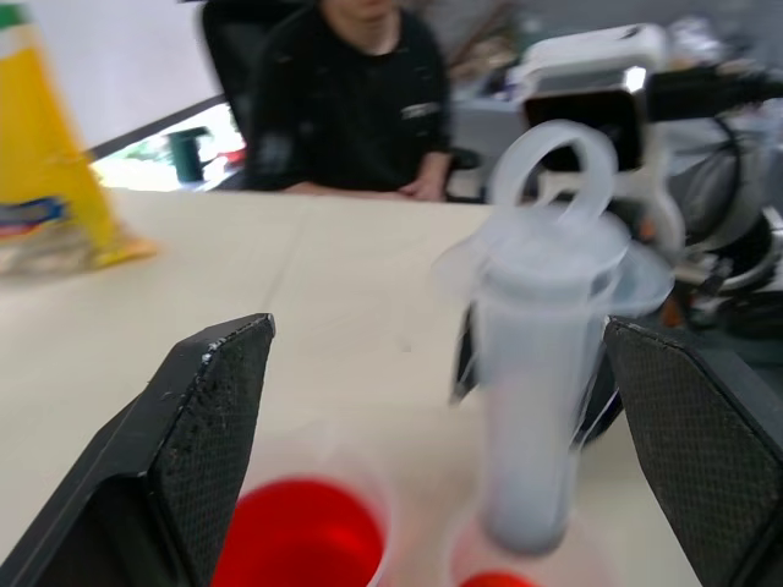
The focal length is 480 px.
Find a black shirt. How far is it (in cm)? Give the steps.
Pixel: (346, 119)
Endpoints: (253, 99), (448, 99)
Span in the image = 448 - 253 = 195 px
True span ≈ 39.2 cm
Depth = focal length * true span / span in the image = 480 * 39.2 / 195 = 96.5 cm
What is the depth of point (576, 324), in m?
0.14
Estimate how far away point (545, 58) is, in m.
0.17
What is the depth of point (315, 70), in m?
0.85
